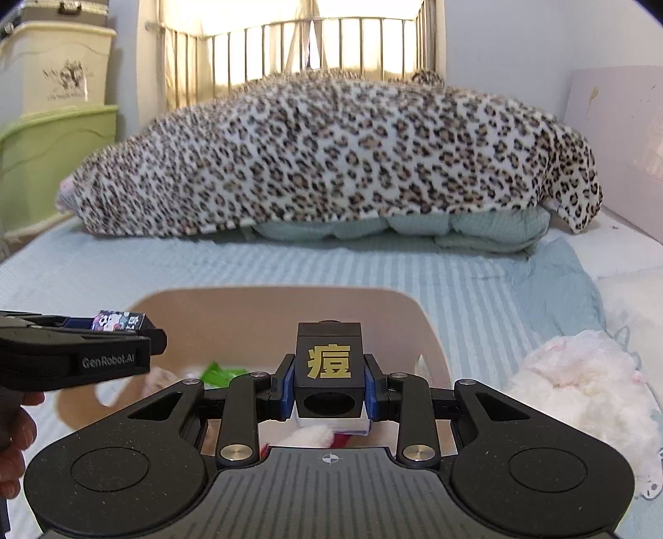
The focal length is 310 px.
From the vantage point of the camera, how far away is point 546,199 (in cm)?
55.7

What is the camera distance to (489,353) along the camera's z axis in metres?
0.37

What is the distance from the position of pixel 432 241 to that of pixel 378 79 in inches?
55.90

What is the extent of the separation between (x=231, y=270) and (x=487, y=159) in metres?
0.54

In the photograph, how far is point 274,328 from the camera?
0.33 m

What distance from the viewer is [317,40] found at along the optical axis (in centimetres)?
142.0

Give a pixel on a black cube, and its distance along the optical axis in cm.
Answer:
(328, 369), 12.1 cm

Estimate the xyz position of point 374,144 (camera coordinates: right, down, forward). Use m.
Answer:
(0.084, -0.276, 0.534)

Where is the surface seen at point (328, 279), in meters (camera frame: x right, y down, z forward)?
(-0.002, -0.020, 0.544)

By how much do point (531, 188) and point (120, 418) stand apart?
0.67 metres

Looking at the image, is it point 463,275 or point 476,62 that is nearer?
point 463,275

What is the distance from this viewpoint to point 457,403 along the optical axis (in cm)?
8.2

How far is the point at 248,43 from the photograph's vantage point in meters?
1.46

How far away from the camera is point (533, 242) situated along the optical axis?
60.2 centimetres

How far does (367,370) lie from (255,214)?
22.94 inches

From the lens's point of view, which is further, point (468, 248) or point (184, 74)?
point (184, 74)

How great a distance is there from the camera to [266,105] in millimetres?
579

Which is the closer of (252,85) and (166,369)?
(166,369)
